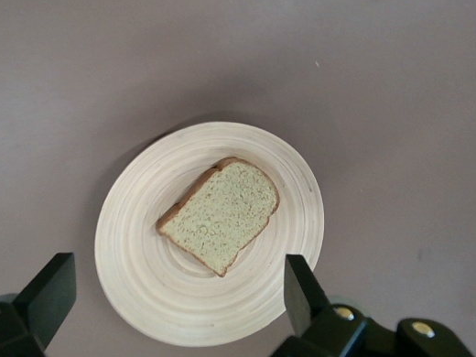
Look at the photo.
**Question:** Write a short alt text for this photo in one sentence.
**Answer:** A slice of bread sits on a round, cream-coloured plate, with black gripper fingers at the bottom of the view.

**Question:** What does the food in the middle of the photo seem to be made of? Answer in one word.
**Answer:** Bread

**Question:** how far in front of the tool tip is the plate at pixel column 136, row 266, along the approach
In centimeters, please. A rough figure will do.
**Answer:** 28 cm

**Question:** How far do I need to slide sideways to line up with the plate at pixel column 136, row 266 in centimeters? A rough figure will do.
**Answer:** 7 cm left

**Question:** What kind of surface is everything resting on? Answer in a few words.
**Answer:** A plain, greyish-brown flat surface

